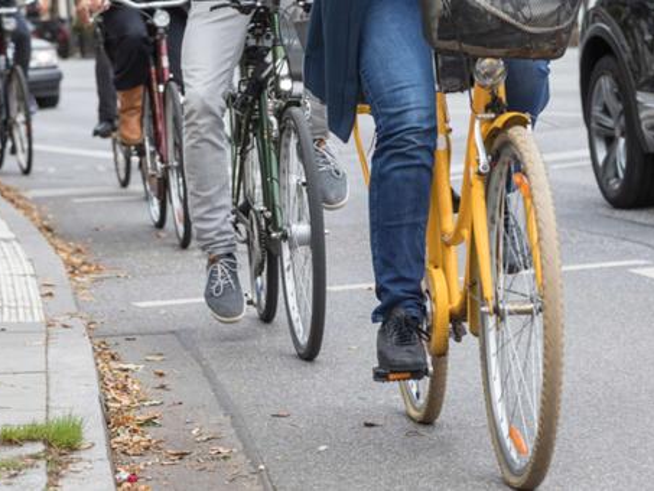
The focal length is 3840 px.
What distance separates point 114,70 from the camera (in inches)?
824

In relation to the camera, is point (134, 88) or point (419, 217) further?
point (134, 88)

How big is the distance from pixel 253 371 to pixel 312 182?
766 mm

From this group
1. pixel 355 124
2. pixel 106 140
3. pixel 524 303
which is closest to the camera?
pixel 524 303

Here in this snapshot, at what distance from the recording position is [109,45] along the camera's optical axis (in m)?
20.7

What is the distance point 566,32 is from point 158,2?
9.34m

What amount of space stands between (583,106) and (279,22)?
9.22 m

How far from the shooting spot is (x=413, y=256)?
32.3 feet

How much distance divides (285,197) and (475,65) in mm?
4086

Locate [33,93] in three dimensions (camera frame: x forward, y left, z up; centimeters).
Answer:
(5098, 389, 202)

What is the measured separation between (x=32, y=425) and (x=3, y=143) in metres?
21.5

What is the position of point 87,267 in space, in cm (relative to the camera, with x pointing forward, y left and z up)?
(1828, 114, -11)

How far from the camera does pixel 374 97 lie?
32.2 ft

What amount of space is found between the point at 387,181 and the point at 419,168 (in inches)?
4.0

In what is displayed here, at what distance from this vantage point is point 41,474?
940 cm

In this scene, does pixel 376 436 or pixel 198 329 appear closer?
pixel 376 436

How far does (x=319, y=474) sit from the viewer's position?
33.0 ft

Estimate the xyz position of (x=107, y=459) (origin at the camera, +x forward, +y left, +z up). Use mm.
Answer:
(9779, 559, -546)

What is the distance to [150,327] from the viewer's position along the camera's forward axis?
1488cm

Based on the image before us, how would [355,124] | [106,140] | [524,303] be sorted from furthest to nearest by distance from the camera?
[106,140] > [355,124] > [524,303]

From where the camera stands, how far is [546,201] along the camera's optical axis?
8.68m

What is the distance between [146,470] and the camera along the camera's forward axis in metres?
10.2
